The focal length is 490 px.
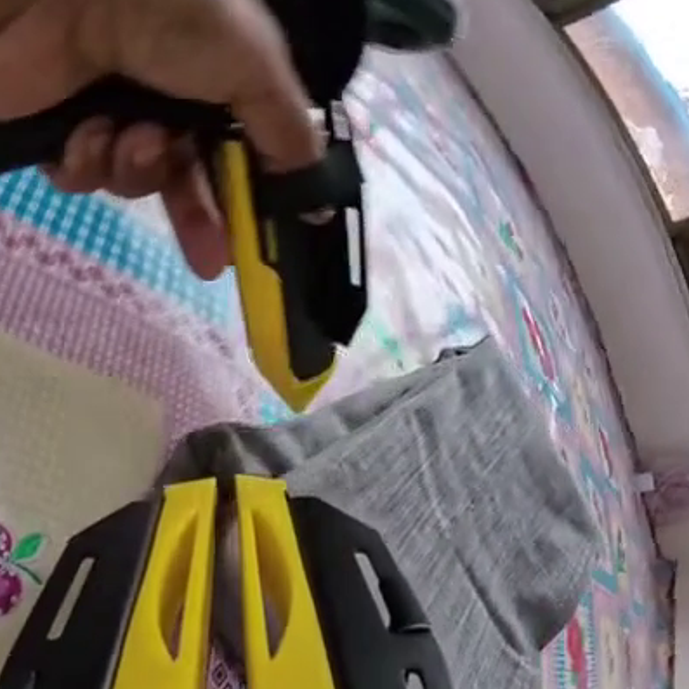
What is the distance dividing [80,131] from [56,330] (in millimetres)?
100

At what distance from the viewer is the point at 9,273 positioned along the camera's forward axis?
0.642 feet

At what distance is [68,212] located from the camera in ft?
0.771

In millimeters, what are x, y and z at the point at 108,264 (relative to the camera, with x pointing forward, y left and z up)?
(242, 119, 47)

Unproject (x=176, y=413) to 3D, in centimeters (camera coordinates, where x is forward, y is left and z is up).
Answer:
(23.6, 8.4, -3.3)

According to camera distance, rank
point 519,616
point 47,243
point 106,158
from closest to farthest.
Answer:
point 106,158
point 47,243
point 519,616

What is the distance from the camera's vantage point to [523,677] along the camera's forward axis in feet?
1.046

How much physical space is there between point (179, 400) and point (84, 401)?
0.172 ft

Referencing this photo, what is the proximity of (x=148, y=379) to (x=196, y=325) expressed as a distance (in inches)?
1.98

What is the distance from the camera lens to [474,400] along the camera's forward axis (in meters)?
0.406

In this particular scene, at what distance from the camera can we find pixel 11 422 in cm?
17.0

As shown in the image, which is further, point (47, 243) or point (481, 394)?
point (481, 394)

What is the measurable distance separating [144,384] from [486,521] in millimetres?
272

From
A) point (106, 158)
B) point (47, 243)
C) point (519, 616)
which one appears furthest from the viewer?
point (519, 616)

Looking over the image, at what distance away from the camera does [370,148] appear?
0.686 metres

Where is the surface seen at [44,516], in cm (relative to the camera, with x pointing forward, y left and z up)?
(16.4, 12.0, -6.4)

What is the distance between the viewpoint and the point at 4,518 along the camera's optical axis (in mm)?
151

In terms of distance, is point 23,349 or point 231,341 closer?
point 23,349

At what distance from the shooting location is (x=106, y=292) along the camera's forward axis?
0.234 m

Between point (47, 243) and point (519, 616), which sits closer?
point (47, 243)

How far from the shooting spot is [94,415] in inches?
7.91

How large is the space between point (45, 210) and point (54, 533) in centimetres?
16.4

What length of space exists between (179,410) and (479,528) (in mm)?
240
